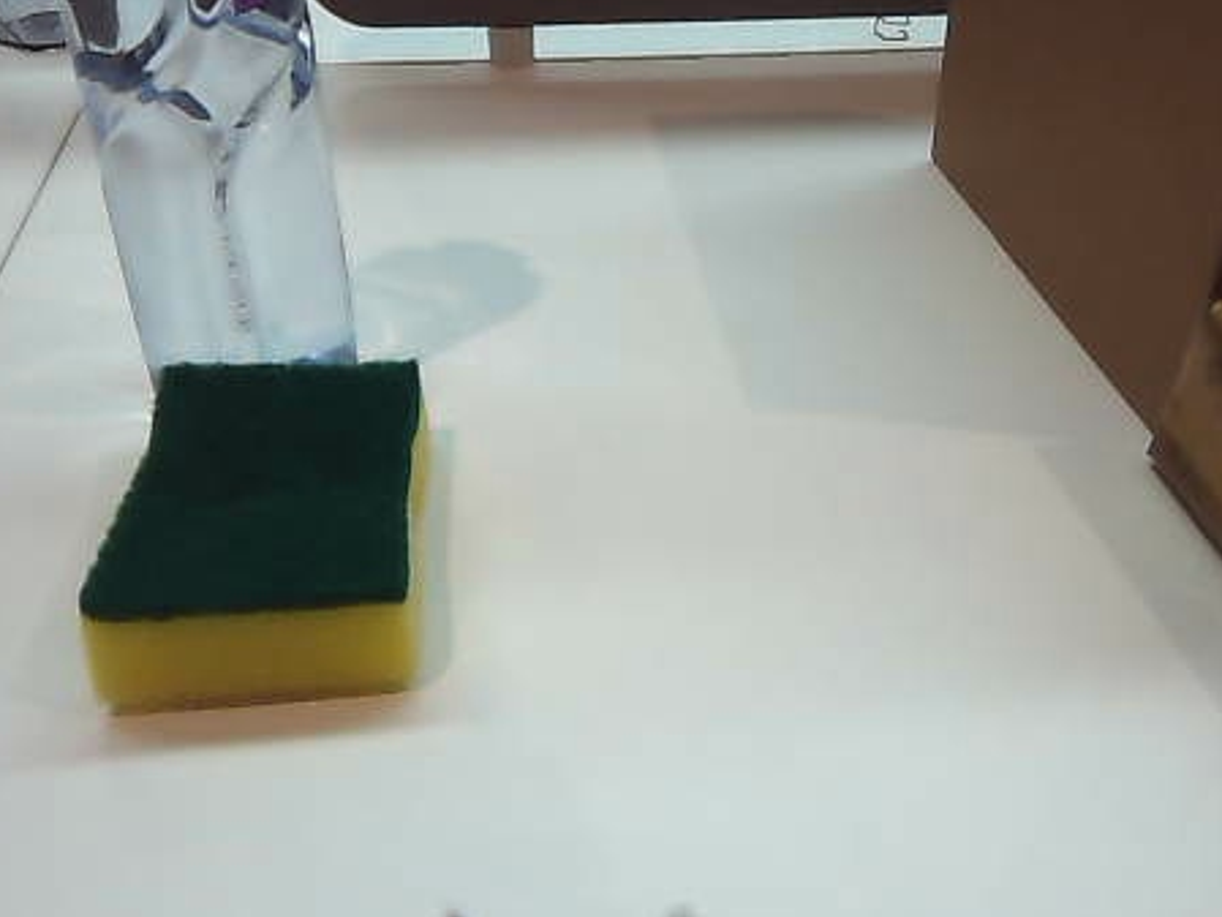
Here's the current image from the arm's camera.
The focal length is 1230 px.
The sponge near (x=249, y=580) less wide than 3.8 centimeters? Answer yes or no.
no
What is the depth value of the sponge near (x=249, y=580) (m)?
0.279 meters
